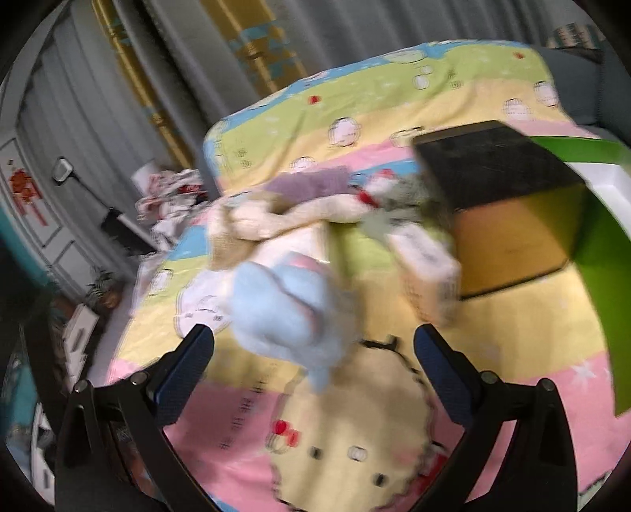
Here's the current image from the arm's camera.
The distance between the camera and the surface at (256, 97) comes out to 88 centimetres.
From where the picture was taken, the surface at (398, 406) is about 14 centimetres away.
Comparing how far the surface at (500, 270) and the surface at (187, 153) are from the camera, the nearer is the surface at (500, 270).
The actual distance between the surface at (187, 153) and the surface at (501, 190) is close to 124 centimetres.
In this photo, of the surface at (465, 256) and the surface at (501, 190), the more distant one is the surface at (465, 256).
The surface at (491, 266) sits 14 centimetres from the camera.
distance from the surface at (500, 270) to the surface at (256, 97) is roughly 111 centimetres
